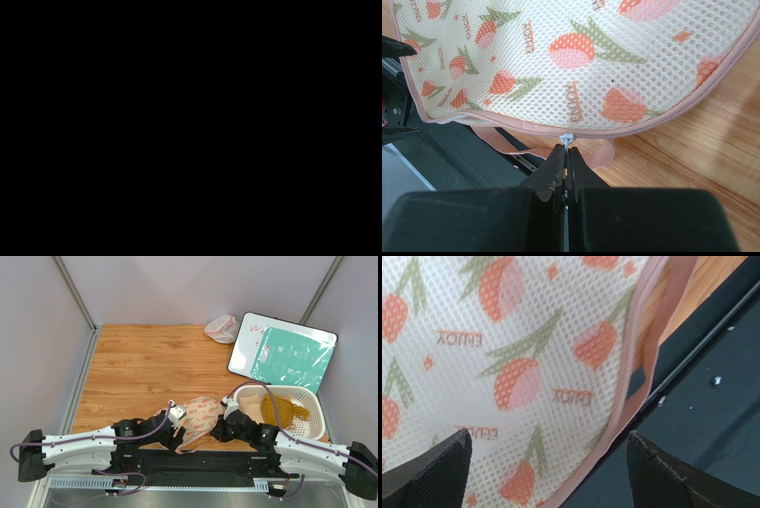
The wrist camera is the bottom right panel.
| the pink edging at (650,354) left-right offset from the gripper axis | Right by 6.9 cm |
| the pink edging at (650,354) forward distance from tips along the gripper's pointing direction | 9.2 cm |
